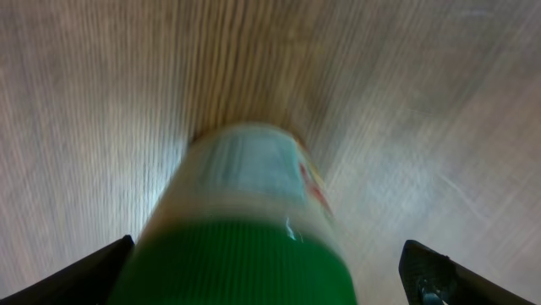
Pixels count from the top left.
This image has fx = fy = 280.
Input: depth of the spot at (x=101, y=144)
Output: 5.0 in
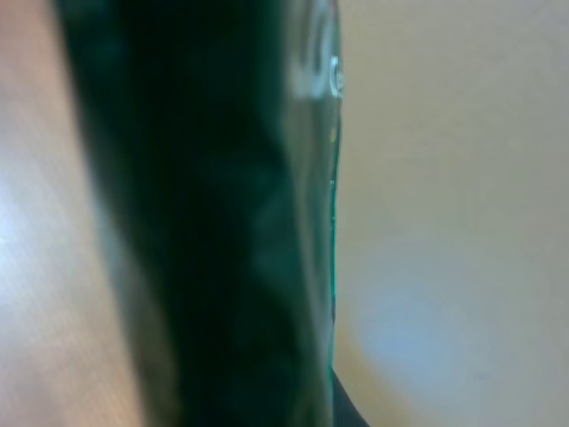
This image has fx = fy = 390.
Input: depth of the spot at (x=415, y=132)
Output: 10.4 in
